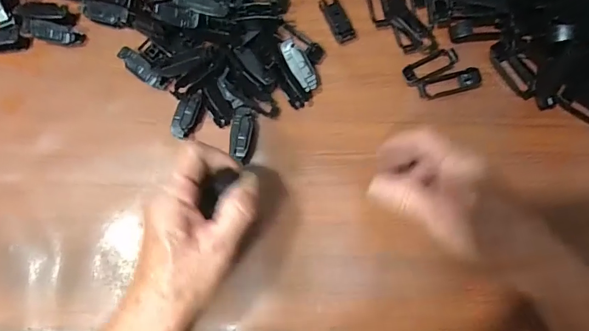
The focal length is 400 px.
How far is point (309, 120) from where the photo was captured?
363mm

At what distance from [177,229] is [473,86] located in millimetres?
292

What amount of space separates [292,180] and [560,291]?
20.5 cm

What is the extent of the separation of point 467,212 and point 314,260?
132 mm

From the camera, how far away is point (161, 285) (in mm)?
234

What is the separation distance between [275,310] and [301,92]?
0.188 m

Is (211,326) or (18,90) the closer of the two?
(211,326)

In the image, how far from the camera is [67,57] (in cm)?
37.5

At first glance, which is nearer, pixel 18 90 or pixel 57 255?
pixel 57 255

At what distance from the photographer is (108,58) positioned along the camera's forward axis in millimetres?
379

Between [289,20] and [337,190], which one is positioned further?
[289,20]

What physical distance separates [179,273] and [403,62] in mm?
267

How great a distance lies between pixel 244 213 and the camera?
9.96 inches

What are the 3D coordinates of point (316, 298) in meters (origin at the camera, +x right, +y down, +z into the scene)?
(0.018, 0.112, 0.331)

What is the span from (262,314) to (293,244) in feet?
0.205

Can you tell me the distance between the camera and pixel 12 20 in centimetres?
37.1

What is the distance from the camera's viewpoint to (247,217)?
25.4cm

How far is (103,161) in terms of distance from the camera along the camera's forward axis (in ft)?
1.194

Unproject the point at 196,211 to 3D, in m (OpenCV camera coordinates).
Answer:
(-0.062, 0.029, 0.249)

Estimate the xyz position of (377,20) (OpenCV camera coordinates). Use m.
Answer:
(0.080, -0.139, 0.380)

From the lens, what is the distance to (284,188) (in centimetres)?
34.6
